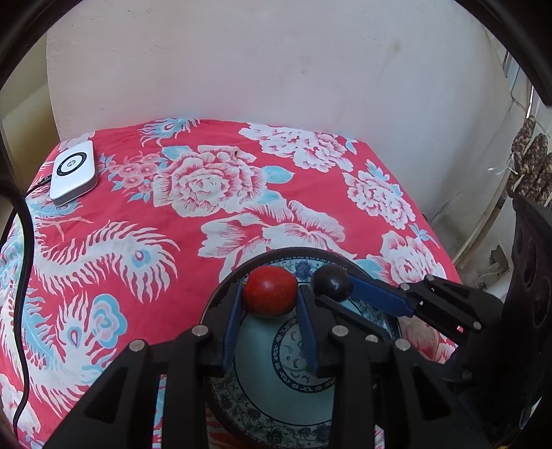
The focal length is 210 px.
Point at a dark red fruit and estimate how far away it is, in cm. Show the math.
Location: (271, 287)
Endpoints: (244, 287), (296, 295)
Span in the image = √((296 − 244)² + (295 − 287)²) = 53 px
Real span ≈ 2.9 cm
Depth = focal length × real span / span in the image = 210 × 2.9 / 53 = 11.5 cm
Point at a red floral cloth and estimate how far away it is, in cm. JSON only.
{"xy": [186, 200], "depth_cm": 17.5}
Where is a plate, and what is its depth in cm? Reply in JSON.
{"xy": [267, 399], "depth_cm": 9.8}
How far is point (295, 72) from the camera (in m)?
0.230
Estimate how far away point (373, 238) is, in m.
0.205
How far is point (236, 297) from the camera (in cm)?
10.4
